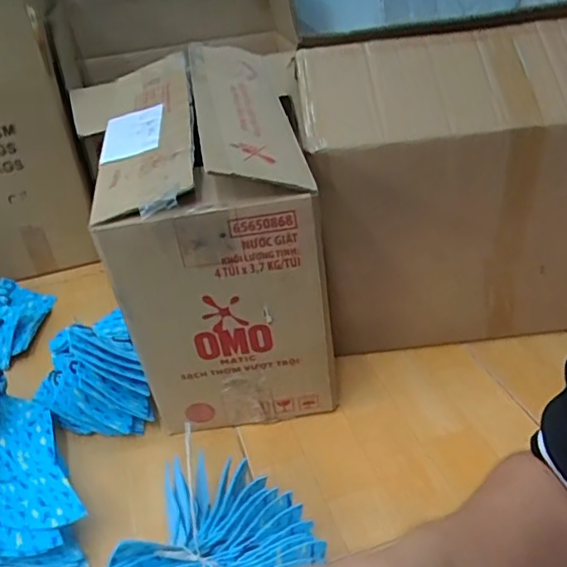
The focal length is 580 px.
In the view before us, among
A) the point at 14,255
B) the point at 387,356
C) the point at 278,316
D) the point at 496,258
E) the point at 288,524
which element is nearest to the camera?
the point at 288,524

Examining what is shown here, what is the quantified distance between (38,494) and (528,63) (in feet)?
2.80

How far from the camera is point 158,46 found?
47.43 inches

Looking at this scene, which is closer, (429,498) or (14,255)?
(429,498)

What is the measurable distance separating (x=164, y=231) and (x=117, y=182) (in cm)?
11.5

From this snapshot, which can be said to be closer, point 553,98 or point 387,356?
point 553,98

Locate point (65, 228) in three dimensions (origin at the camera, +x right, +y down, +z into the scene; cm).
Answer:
(-44.8, -11.3, 119.4)

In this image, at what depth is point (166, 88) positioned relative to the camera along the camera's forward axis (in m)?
0.91

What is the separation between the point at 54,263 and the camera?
1276 mm

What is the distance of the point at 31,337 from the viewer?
1062 mm

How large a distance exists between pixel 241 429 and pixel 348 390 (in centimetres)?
17.0

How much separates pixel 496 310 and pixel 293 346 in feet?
1.12

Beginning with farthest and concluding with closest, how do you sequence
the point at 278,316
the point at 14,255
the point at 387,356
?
1. the point at 14,255
2. the point at 387,356
3. the point at 278,316

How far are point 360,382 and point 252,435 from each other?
185 mm

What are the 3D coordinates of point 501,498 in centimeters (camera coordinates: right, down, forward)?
(12.4, 12.3, 33.1)

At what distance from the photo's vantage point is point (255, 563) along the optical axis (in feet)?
1.91

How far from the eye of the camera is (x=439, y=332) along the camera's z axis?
909mm

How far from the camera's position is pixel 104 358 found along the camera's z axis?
32.42 inches

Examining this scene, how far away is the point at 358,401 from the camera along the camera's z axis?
87.0 centimetres

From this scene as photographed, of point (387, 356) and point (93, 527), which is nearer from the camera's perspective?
point (93, 527)

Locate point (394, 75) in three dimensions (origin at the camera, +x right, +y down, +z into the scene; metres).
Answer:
(0.159, -0.297, 0.829)

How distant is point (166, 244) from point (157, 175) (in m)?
0.09

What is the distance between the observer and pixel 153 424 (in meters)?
0.86
